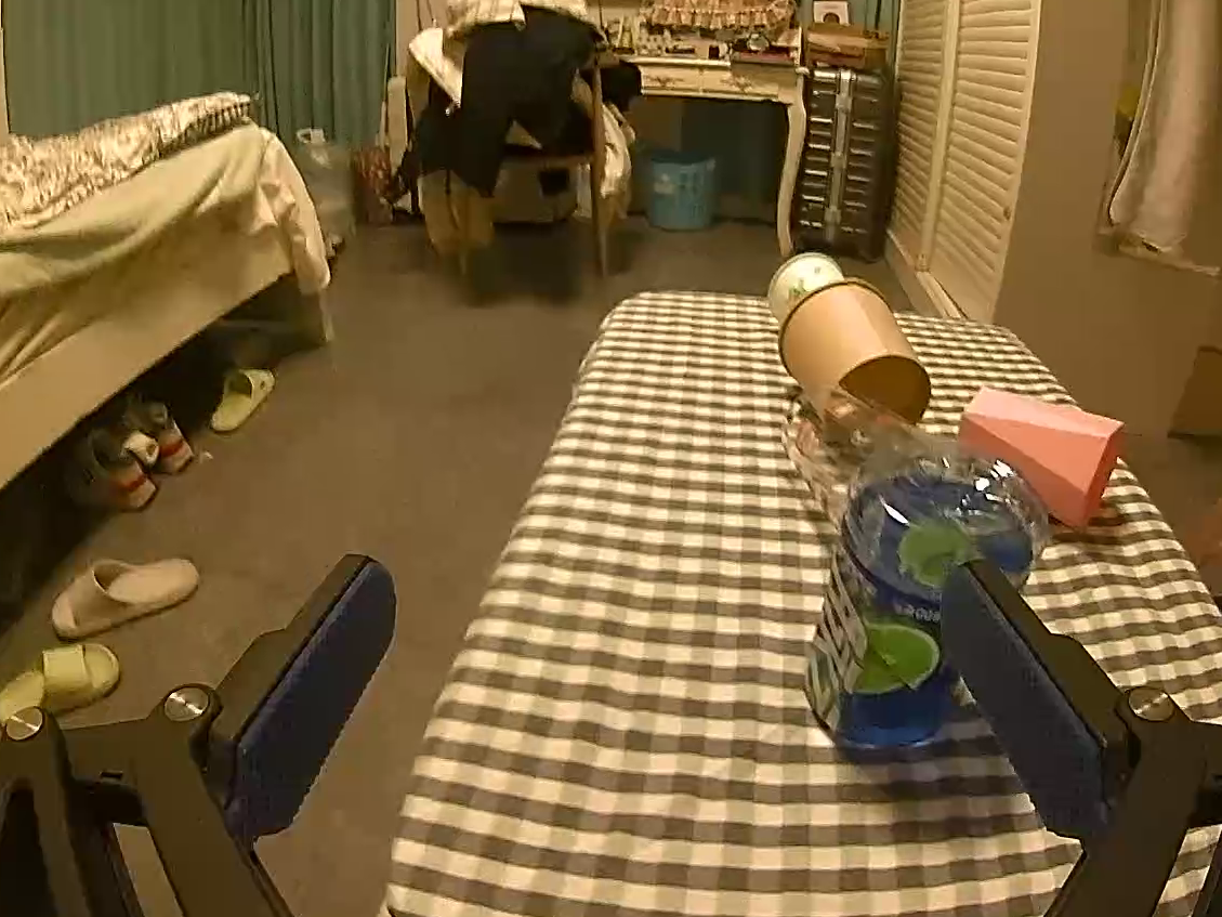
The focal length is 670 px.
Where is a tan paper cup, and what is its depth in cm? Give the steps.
Pixel: (844, 338)
Edges: (805, 391), (901, 335)
Apparent size = √((901 - 805)² + (391 - 335)²) = 111 px
Real size ≈ 7.2 cm
Depth = focal length · real size / apparent size = 670 · 7.2 / 111 = 43.5 cm
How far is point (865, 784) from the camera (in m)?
0.21
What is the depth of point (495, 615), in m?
0.28
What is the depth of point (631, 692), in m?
0.25
